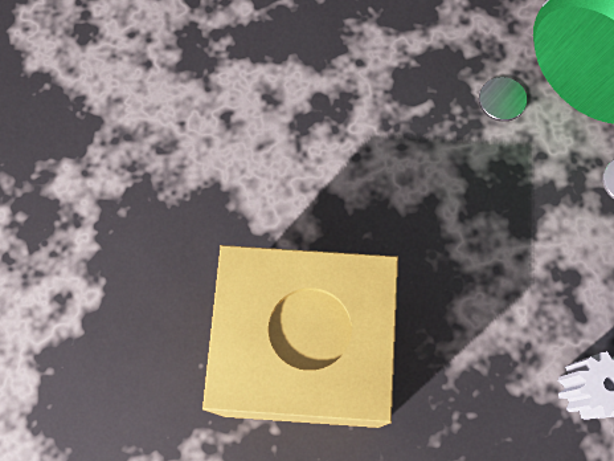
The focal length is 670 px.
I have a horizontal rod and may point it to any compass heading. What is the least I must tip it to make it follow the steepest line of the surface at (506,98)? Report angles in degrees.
0

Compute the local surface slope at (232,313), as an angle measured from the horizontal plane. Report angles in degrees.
0

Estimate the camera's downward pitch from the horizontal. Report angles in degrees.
72

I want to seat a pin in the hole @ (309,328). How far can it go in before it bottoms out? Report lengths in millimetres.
4

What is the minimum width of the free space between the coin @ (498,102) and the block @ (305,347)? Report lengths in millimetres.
96

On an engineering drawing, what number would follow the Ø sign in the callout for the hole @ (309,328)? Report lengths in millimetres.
29

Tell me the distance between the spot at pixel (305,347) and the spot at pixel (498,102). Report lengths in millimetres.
156

